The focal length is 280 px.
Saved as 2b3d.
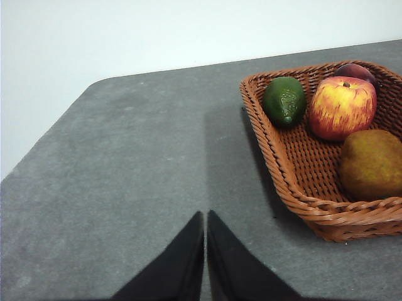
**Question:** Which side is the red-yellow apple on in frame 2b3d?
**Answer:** right

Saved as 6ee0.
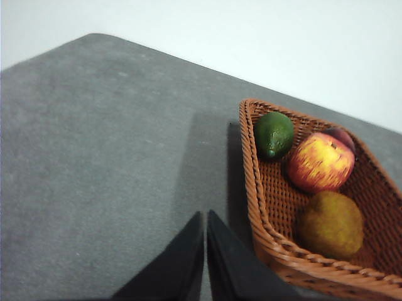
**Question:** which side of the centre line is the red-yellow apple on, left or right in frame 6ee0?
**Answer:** right

